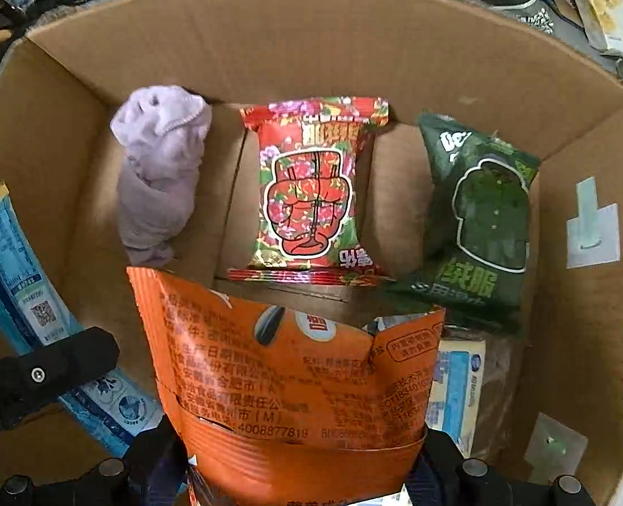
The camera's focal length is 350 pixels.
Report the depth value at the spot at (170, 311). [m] Roughly 0.073 m
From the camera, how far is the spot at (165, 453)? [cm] Roughly 7.2 cm
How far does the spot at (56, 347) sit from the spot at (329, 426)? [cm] Roughly 9.5 cm
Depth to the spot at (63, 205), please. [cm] Roughly 19.8 cm
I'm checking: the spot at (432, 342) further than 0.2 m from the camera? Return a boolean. False
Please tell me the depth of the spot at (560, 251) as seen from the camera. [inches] Roughly 6.6 in
